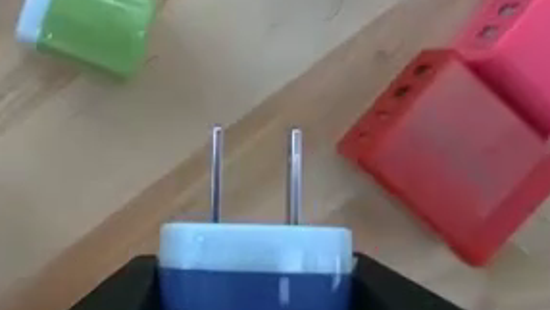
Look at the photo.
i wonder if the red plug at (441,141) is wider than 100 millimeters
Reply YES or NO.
NO

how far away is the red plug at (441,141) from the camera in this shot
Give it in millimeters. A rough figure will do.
187 millimeters

